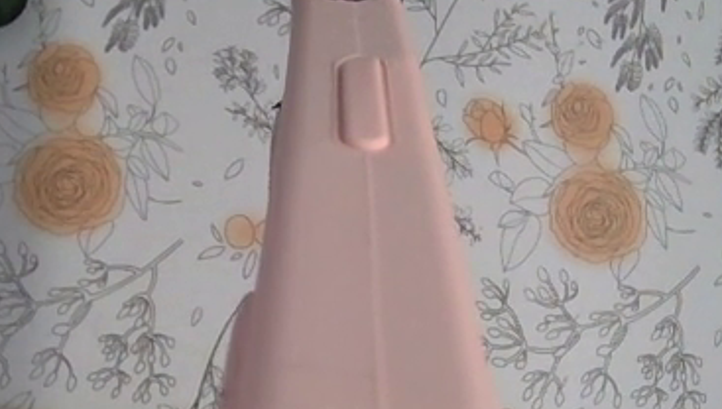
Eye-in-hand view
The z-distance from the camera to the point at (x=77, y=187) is 12.3 in.
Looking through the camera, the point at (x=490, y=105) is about 13.6 in away.
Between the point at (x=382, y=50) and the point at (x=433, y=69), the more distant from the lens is the point at (x=433, y=69).
